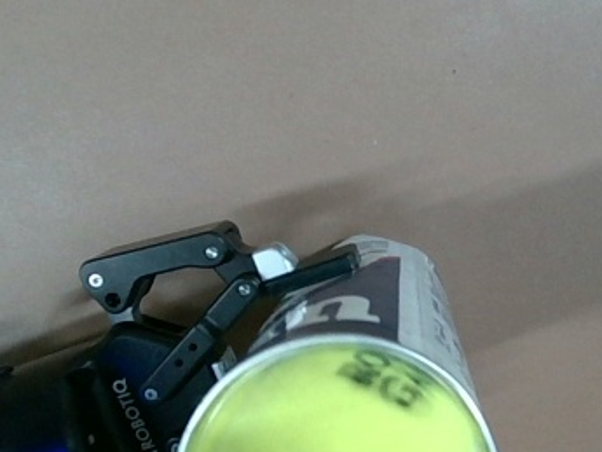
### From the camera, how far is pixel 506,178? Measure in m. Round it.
About 0.33 metres.

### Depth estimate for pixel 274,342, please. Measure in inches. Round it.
About 6 inches.

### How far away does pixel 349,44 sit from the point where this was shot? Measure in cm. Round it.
About 33 centimetres.

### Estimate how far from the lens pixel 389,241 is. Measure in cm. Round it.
About 33 centimetres.

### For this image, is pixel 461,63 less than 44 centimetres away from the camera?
Yes.

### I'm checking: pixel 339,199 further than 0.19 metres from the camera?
Yes.

